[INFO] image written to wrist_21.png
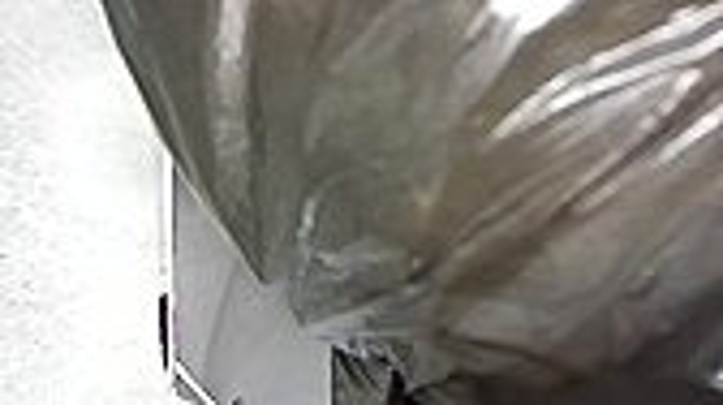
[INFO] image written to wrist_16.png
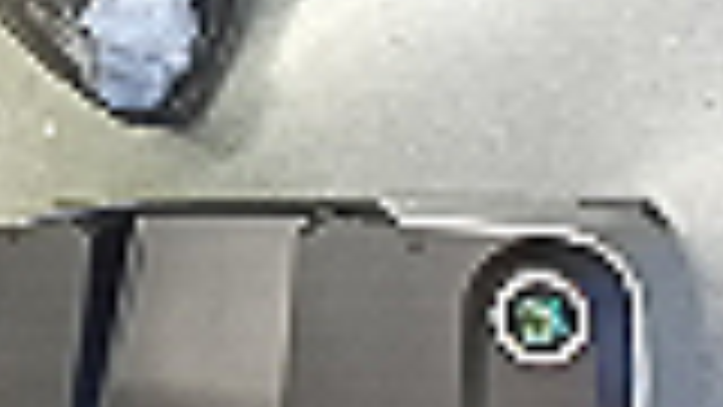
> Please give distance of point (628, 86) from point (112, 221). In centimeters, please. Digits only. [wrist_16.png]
47.8
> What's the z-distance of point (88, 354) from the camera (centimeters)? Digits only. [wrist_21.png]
59.8
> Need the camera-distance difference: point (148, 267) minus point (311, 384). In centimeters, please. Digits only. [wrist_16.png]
12.7
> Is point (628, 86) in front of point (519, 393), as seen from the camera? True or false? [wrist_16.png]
False.
